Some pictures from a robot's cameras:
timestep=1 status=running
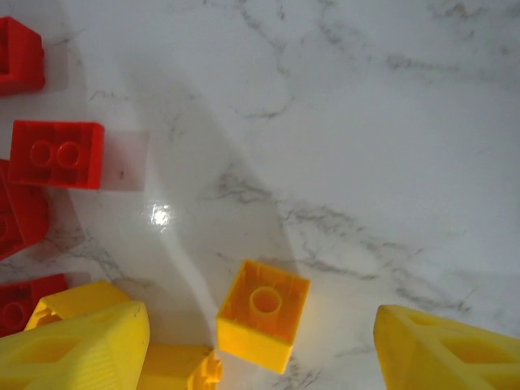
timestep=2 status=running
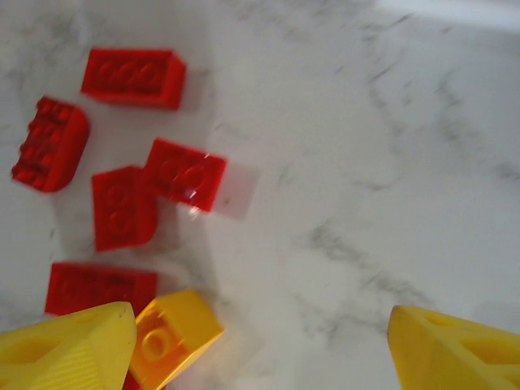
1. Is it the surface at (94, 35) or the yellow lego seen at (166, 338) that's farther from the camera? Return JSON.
{"answer": "surface at (94, 35)"}
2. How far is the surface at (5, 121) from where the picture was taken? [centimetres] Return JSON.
{"answer_cm": 26}
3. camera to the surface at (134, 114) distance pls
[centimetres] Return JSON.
{"answer_cm": 22}
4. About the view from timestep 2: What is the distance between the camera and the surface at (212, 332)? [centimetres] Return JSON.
{"answer_cm": 17}
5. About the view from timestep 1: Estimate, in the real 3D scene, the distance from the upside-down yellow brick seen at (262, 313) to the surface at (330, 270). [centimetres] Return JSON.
{"answer_cm": 4}
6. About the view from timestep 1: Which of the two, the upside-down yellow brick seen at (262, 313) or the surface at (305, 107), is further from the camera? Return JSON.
{"answer": "surface at (305, 107)"}
